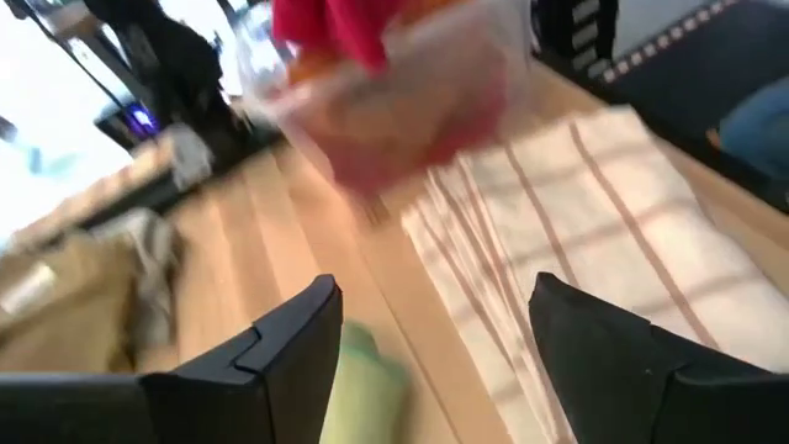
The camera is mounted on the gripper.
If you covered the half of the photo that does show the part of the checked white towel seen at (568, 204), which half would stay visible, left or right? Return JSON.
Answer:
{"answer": "left"}
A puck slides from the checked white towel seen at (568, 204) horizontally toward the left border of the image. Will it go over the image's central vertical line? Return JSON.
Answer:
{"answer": "yes"}
